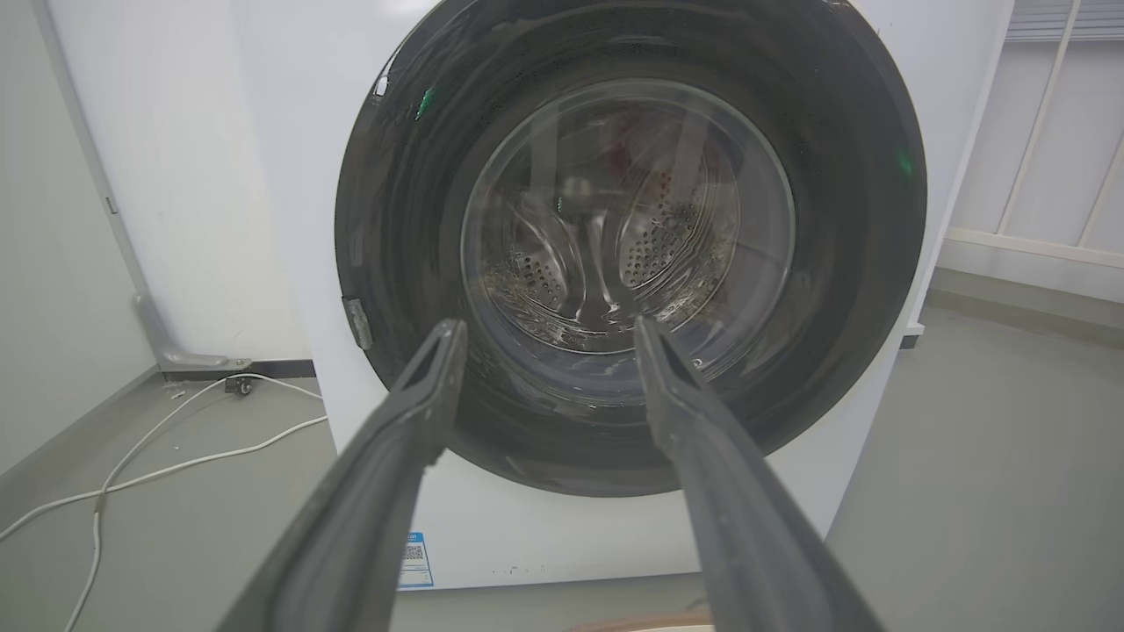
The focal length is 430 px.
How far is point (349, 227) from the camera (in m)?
0.344
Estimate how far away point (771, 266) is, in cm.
42.8
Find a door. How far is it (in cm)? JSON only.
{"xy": [842, 220], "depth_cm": 36.4}
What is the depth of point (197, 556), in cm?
65.9
